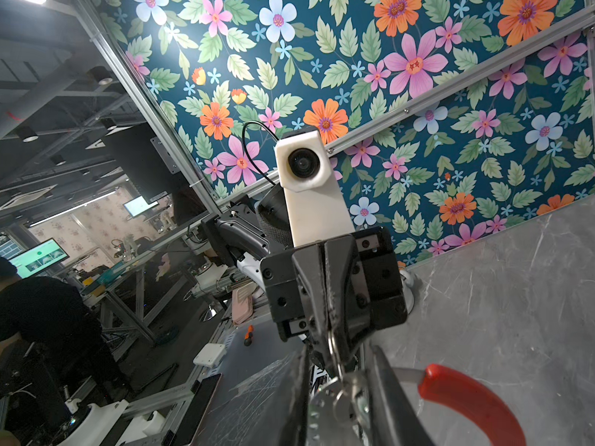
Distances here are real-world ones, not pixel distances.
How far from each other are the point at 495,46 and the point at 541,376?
2.114 feet

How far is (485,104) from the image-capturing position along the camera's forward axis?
564 mm

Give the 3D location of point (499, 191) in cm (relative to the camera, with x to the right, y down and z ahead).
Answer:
(58.0, -8.5, 63.6)

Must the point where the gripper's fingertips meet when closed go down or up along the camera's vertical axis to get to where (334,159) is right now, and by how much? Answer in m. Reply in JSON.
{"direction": "up", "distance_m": 0.219}

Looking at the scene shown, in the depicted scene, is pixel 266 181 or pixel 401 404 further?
pixel 266 181

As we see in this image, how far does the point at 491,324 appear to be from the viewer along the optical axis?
1.457 ft

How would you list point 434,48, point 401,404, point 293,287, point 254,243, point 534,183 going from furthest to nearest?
point 534,183
point 434,48
point 254,243
point 293,287
point 401,404

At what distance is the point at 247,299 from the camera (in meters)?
1.00

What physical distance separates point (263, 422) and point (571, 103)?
2.915ft

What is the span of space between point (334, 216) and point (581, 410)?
438 millimetres

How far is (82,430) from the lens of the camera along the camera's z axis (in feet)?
2.64

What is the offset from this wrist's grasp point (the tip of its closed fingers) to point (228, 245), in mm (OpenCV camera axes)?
(-128, -13, 362)

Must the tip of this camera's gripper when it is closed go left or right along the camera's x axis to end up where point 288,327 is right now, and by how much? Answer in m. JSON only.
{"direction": "left", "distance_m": 0.020}

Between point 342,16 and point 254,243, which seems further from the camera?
point 342,16

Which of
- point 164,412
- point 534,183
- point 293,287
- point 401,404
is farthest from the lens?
point 164,412

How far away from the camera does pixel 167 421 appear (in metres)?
0.75

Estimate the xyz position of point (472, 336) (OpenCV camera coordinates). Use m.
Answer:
(0.341, 0.208, 0.449)

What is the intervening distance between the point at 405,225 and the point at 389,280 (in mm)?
607

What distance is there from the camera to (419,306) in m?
0.58

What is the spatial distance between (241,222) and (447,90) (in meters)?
0.56

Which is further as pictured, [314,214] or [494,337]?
[494,337]

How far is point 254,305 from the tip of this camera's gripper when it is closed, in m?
0.97

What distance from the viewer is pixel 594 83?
19.05 inches

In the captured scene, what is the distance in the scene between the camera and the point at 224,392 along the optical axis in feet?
2.35

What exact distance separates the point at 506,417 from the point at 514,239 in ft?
2.12

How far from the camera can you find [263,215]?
0.919 ft

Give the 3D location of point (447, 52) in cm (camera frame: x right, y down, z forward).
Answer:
(35.7, -38.3, 54.0)
